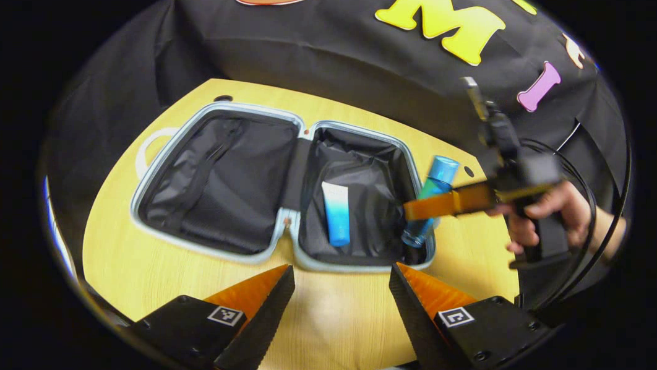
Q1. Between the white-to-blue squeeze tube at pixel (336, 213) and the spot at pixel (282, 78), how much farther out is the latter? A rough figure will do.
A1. 21 cm

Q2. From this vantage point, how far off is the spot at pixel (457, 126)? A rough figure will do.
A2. 57 cm

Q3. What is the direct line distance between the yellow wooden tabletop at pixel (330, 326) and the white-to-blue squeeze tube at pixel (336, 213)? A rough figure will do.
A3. 20 cm

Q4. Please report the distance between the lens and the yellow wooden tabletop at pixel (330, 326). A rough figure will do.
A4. 21 cm

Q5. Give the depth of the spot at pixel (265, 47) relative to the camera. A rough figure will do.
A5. 41 cm

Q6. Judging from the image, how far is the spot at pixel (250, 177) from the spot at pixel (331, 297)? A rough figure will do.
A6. 24 cm

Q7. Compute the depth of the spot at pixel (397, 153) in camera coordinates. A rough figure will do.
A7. 42 cm

